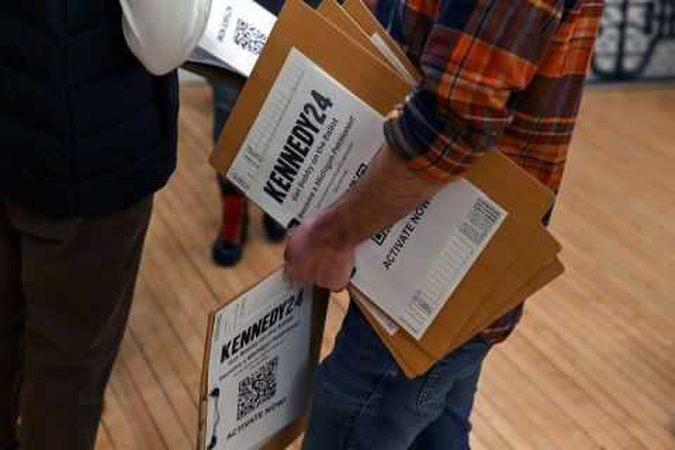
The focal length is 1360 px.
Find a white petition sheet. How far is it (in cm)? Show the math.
Pixel: (335, 159)
Endpoints: (265, 103), (456, 286)
Size in the image = √((456 - 265)² + (286 - 103)²) = 265 px
Actual size ≈ 37.0 cm
Distance from the camera = focal length · actual size / size in the image = 1360 · 37.0 / 265 = 189.9 cm
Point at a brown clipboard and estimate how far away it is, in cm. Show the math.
Pixel: (483, 304)
Endpoints: (398, 355), (558, 251)
Size in the image = √((558 - 398)² + (355 - 251)²) = 191 px
Actual size ≈ 26.1 cm
Distance from the camera = focal length · actual size / size in the image = 1360 · 26.1 / 191 = 185.8 cm
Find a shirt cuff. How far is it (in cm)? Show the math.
Pixel: (431, 138)
Endpoints: (391, 111), (471, 163)
Size in the image = √((471 - 391)² + (163 - 111)²) = 95 px
Actual size ≈ 11.9 cm
Distance from the camera = focal length · actual size / size in the image = 1360 · 11.9 / 95 = 170.4 cm
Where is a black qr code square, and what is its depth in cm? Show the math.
Pixel: (258, 388)
Endpoints: (236, 419), (277, 357)
Size in the image = √((277 - 236)² + (419 - 357)²) = 74 px
Actual size ≈ 11.6 cm
Distance from the camera = focal length · actual size / size in the image = 1360 · 11.6 / 74 = 213.2 cm
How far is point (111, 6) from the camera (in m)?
1.924
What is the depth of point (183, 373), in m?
2.886
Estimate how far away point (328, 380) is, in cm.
202.5
